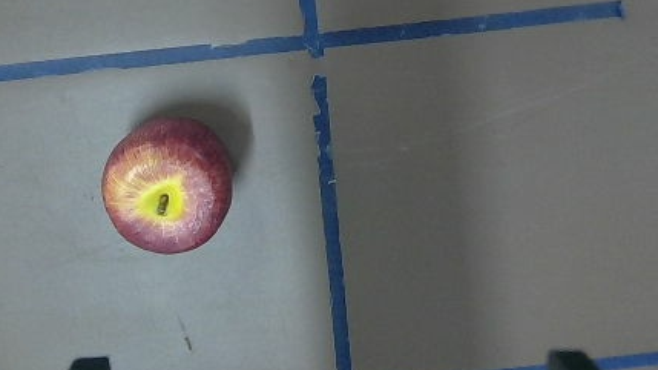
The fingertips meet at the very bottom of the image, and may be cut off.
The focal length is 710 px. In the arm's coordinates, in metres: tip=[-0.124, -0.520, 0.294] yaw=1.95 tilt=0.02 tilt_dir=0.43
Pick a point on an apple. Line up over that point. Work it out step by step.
Apple: pixel (167, 172)
Where the gripper would land: (291, 140)
Gap right in the picture ~ -0.070 m
Gap up in the picture ~ -0.005 m
Picture right, in the arm's axes = (cos(yaw), sin(yaw)) = (cos(1.95), sin(1.95)) = (-0.370, 0.929)
Picture up, in the arm's axes = (-sin(yaw), cos(yaw)) = (-0.929, -0.370)
Move = gap right * picture right + gap up * picture up = -0.070 * (-0.370, 0.929) + (-0.005) * (-0.929, -0.370) = (0.031, -0.063) m
Target = tip + move = (-0.124, -0.520) + (0.031, -0.063) = (-0.093, -0.583) m
Length of the move = sqrt(0.031**2 + (-0.063)**2) = 0.070 m
Lined up before the move (within 0.02 m)? 0.070 >= 0.02, so no
